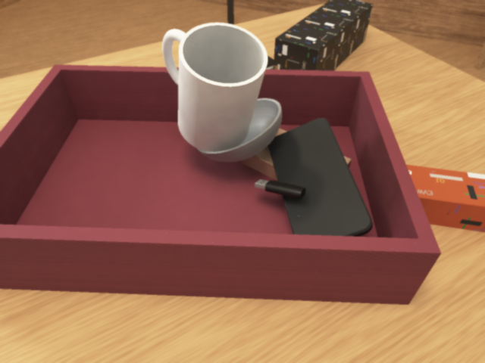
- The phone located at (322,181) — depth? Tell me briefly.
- The phone located at (322,181) has a depth from the camera of 14.7in.
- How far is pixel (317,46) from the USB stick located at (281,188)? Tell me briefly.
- The straight-line distance between pixel (317,46) and the USB stick located at (281,188) is 10.1in.
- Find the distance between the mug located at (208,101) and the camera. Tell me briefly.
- The mug located at (208,101) has a depth from the camera of 13.0in.
